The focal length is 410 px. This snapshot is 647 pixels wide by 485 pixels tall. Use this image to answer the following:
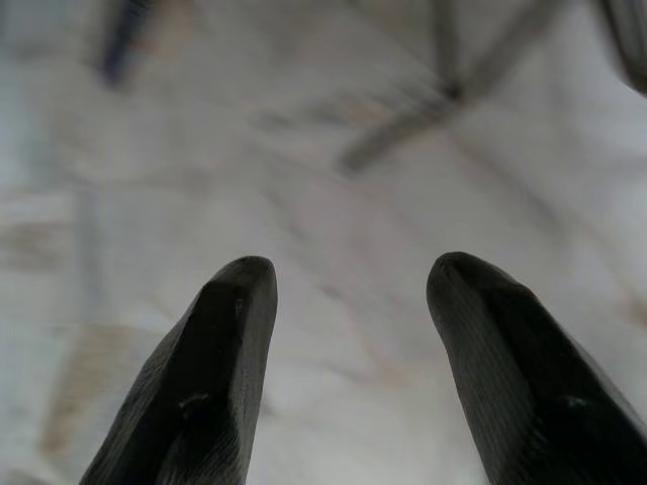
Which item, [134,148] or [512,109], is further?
[134,148]

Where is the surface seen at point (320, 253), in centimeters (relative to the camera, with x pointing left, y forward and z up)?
(1.1, 79.4, -1.8)

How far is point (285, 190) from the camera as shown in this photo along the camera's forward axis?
826 millimetres

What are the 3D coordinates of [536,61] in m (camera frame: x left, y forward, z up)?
(-0.411, 0.800, 0.359)

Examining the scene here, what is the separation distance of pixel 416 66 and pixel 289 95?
10.39 inches

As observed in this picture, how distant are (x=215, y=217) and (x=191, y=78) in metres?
0.360

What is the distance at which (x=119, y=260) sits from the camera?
0.887 meters

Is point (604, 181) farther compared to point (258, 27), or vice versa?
point (258, 27)

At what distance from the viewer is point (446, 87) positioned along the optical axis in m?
0.803

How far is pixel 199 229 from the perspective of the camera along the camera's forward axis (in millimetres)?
851

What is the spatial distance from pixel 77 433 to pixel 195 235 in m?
0.460

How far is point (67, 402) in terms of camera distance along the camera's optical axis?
844mm

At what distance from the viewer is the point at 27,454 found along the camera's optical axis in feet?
2.776

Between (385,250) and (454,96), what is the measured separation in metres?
0.331

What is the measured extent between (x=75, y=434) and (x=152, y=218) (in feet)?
1.512

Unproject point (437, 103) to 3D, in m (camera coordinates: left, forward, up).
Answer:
(-0.216, 0.801, 0.274)

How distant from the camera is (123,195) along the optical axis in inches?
36.67

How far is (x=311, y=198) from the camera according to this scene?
0.812m

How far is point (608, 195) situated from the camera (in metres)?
0.756

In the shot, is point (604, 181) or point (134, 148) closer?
point (604, 181)

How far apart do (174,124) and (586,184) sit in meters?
0.869
